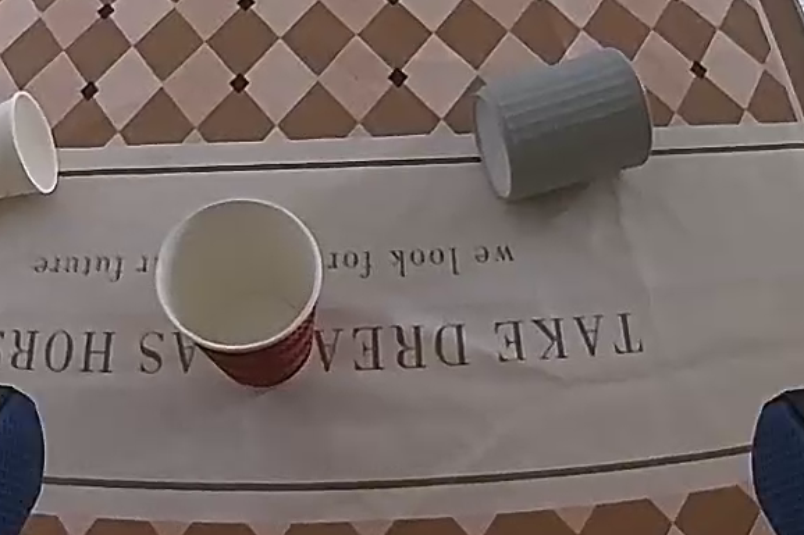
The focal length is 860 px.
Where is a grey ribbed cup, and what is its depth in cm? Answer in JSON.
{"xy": [564, 127], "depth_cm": 53.7}
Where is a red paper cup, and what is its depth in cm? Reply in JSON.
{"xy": [251, 300], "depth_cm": 48.6}
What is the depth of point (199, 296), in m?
0.47
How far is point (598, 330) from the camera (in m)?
0.54
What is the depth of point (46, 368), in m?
0.52
